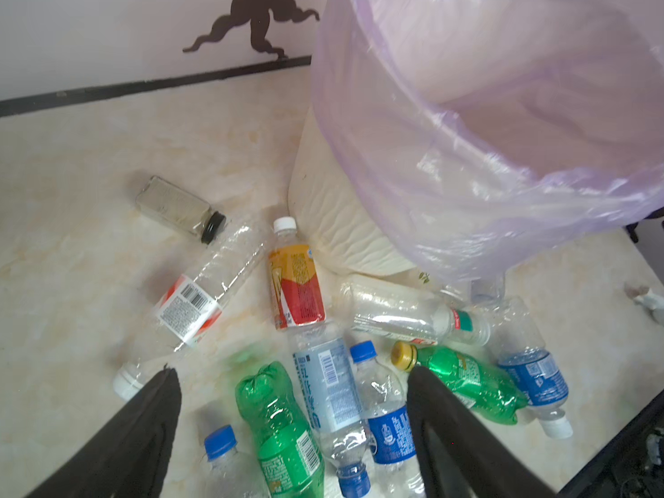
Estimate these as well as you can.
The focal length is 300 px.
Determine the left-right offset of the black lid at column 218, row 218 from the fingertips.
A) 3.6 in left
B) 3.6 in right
A
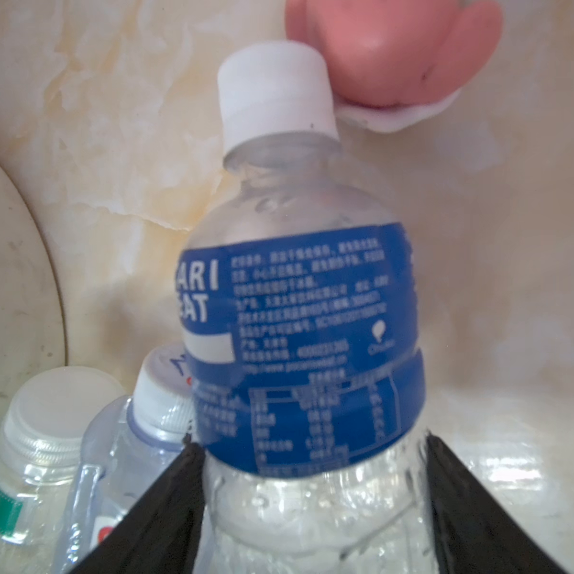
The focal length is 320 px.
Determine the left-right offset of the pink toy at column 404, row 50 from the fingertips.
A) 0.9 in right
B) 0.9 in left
A
